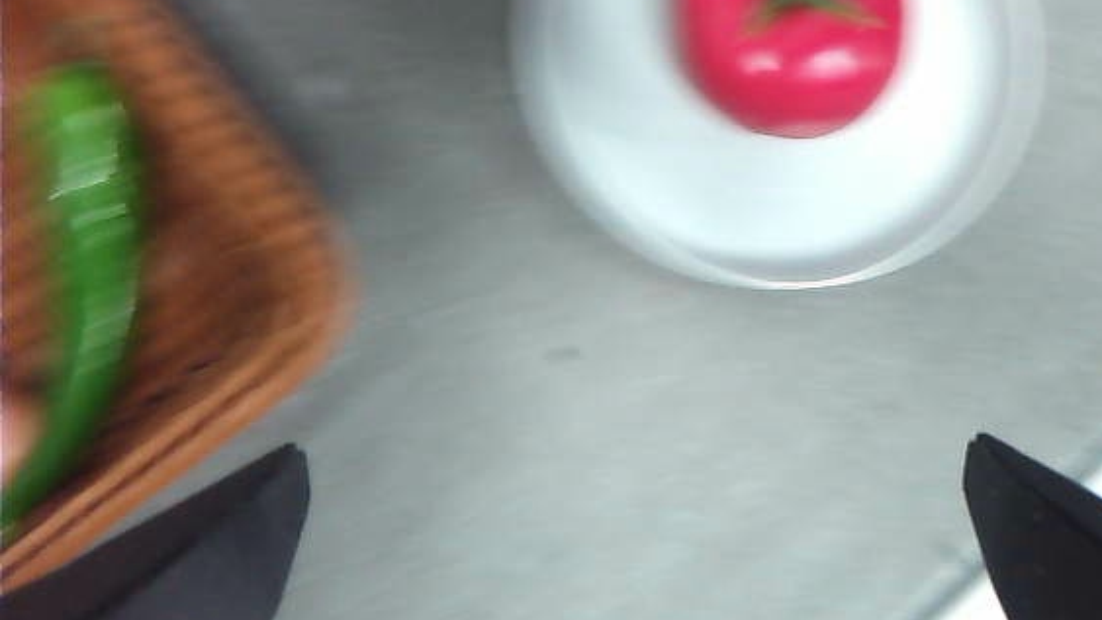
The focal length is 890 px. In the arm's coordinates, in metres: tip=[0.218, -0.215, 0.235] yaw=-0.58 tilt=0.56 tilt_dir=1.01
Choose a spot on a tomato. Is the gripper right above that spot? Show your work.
Tomato: at (789, 10)
Where the gripper would land: (656, 445)
Gap right in the picture: about 0.048 m
Gap up in the picture: about 0.146 m
Picture right, in the arm's axes = (cos(yaw), sin(yaw)) = (cos(-0.58), sin(-0.58)) = (0.836, -0.548)
Picture up, in the arm's axes = (-sin(yaw), cos(yaw)) = (0.548, 0.836)
Move = gap right * picture right + gap up * picture up = 0.048 * (0.836, -0.548) + 0.146 * (0.548, 0.836) = (0.120, 0.096) m
Goal = tip + move = (0.218, -0.215) + (0.120, 0.096) = (0.338, -0.119) m
Length of the move = sqrt(0.120^2 + 0.096^2) = 0.154 m
Lined up (within 0.02 m)? 0.154 >= 0.02, so no
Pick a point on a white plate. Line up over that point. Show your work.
White plate: at (725, 202)
Where the gripper would land: (656, 445)
Gap right in the picture: about 0.028 m
Gap up in the picture: about 0.092 m
Picture right, in the arm's axes = (cos(yaw), sin(yaw)) = (cos(-0.58), sin(-0.58)) = (0.836, -0.548)
Picture up, in the arm's axes = (-sin(yaw), cos(yaw)) = (0.548, 0.836)
Move = gap right * picture right + gap up * picture up = 0.028 * (0.836, -0.548) + 0.092 * (0.548, 0.836) = (0.074, 0.062) m
Goal = tip + move = (0.218, -0.215) + (0.074, 0.062) = (0.292, -0.153) m
Length of the move = sqrt(0.074^2 + 0.062^2) = 0.097 m
Already lined up (within 0.02 m)? 0.097 >= 0.02, so no
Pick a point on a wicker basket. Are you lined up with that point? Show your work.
Wicker basket: at (241, 317)
Where the gripper would land: (656, 445)
Gap right in the picture: about -0.152 m
Gap up in the picture: about 0.048 m
Picture right, in the arm's axes = (cos(yaw), sin(yaw)) = (cos(-0.58), sin(-0.58)) = (0.836, -0.548)
Picture up, in the arm's axes = (-sin(yaw), cos(yaw)) = (0.548, 0.836)
Move = gap right * picture right + gap up * picture up = -0.152 * (0.836, -0.548) + 0.048 * (0.548, 0.836) = (-0.101, 0.123) m
Goal = tip + move = (0.218, -0.215) + (-0.101, 0.123) = (0.117, -0.092) m
Length of the move = sqrt((-0.101)^2 + 0.123^2) = 0.159 m
Lined up (within 0.02 m)? 0.159 >= 0.02, so no
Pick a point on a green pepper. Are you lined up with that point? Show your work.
Green pepper: at (85, 143)
Where the gripper would land: (656, 445)
Gap right in the picture: about -0.192 m
Gap up in the picture: about 0.103 m
Picture right, in the arm's axes = (cos(yaw), sin(yaw)) = (cos(-0.58), sin(-0.58)) = (0.836, -0.548)
Picture up, in the arm's axes = (-sin(yaw), cos(yaw)) = (0.548, 0.836)
Move = gap right * picture right + gap up * picture up = -0.192 * (0.836, -0.548) + 0.103 * (0.548, 0.836) = (-0.104, 0.191) m
Goal = tip + move = (0.218, -0.215) + (-0.104, 0.191) = (0.114, -0.024) m
Length of the move = sqrt((-0.104)^2 + 0.191^2) = 0.217 m
Lined up (within 0.02 m)? 0.217 >= 0.02, so no
